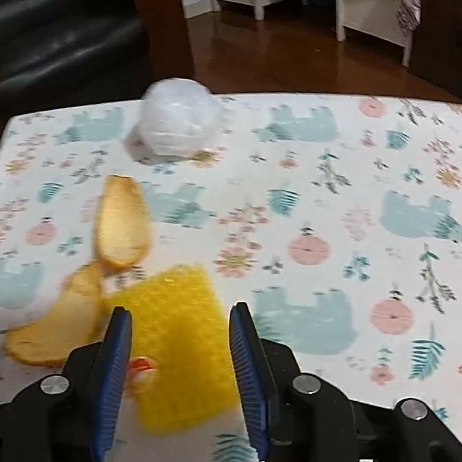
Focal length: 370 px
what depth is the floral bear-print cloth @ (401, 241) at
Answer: 7.5 in from the camera.
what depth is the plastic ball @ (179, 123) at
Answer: 9.5 in from the camera.
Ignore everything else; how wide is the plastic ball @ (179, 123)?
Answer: Just about 2.2 in.
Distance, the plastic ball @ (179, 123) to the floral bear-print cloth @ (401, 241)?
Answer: Estimated: 6.4 in.
